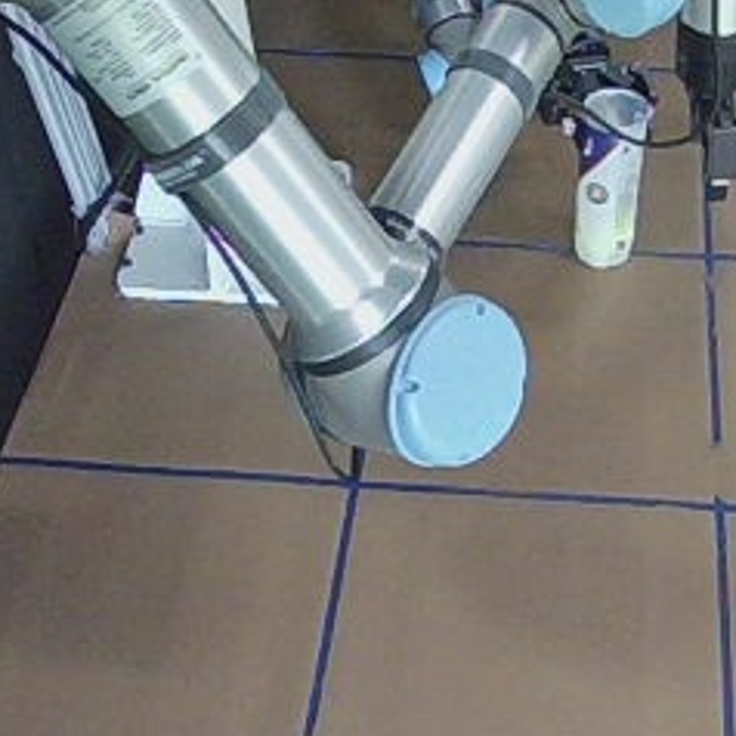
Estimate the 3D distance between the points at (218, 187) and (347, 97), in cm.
104.9
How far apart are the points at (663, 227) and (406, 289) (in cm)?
83.9
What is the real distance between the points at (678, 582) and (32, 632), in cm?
65.7
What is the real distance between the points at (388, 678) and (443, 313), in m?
0.48
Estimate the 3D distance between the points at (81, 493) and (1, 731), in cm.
28.1
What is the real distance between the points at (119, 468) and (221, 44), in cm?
70.4
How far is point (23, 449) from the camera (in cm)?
127.6
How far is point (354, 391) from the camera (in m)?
0.77
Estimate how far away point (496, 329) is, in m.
0.78
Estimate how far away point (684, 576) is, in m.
1.18
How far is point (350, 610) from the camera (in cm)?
115.9
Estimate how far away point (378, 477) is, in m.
1.26
